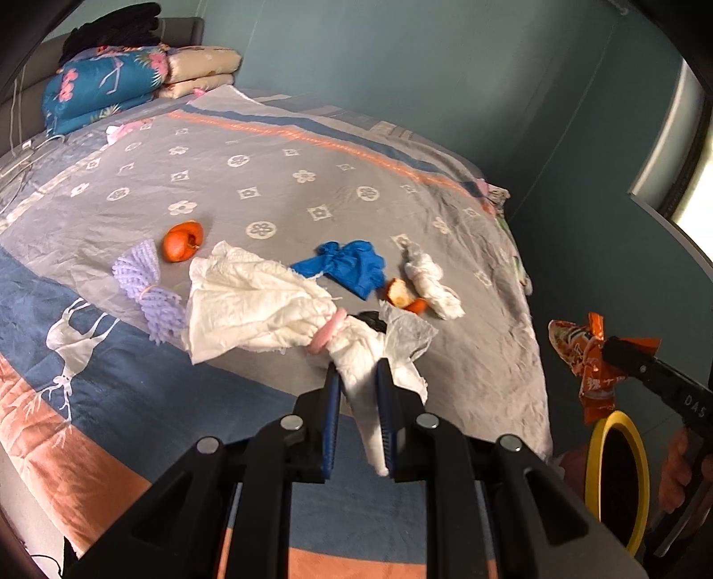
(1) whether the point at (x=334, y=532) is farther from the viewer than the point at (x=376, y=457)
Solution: yep
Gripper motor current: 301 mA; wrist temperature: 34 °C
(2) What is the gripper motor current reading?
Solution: 301 mA
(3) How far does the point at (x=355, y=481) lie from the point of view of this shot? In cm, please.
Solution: about 19.5 cm
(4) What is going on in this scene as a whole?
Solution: A black two-jawed gripper is reaching over a bed strewn with crumpled items and scraps of peel. At the right, a second tool is holding a crinkled wrapper near a round bin. Folded bedding is stacked at the far left corner.
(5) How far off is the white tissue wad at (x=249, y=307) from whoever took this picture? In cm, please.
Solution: about 11.0 cm
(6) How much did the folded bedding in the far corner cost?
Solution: The photo can't show that.
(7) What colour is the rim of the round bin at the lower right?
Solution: The rim of the bin is yellow.
